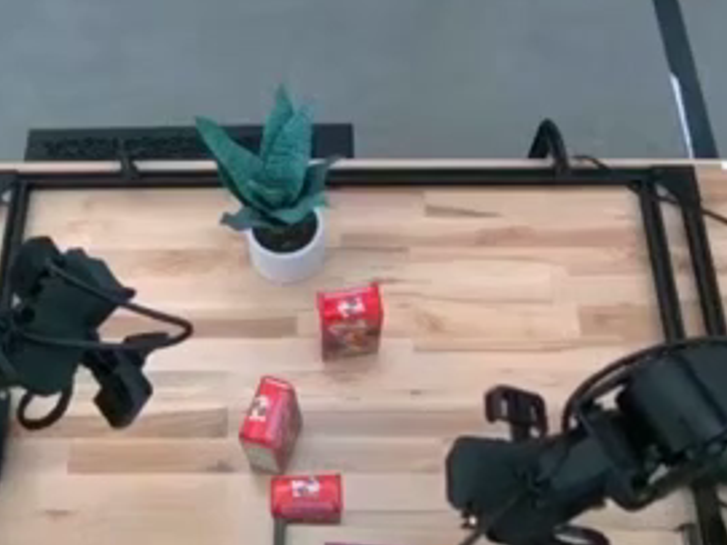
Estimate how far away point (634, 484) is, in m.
0.56
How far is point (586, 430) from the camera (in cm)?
57.5
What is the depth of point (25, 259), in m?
0.76
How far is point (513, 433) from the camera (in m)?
0.72
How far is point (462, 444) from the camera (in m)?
0.66
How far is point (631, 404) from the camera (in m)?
0.56
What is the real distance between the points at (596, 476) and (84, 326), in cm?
40.9
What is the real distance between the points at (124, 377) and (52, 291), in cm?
9.2
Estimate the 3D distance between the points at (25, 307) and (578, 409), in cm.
43.8
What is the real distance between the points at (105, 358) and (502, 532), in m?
0.36
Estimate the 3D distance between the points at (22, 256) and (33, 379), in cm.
19.6
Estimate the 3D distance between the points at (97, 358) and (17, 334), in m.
0.14
